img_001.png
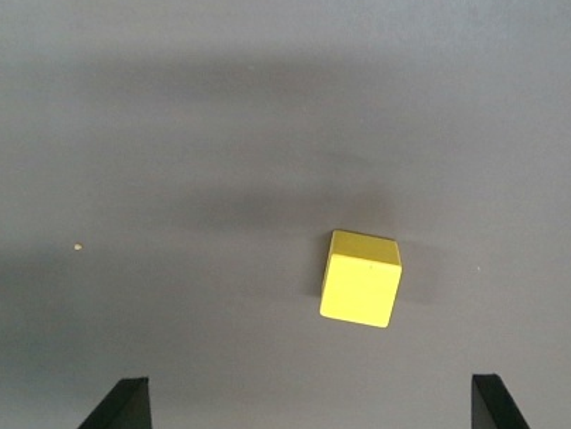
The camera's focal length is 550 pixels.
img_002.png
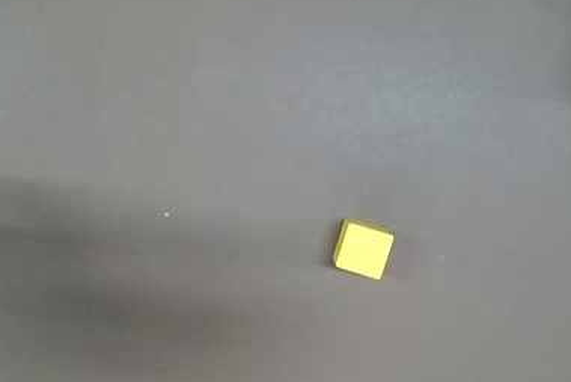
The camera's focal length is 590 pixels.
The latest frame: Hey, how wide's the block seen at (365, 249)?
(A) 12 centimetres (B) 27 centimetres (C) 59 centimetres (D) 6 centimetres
D
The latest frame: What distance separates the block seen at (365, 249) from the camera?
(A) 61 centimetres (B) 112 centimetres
A
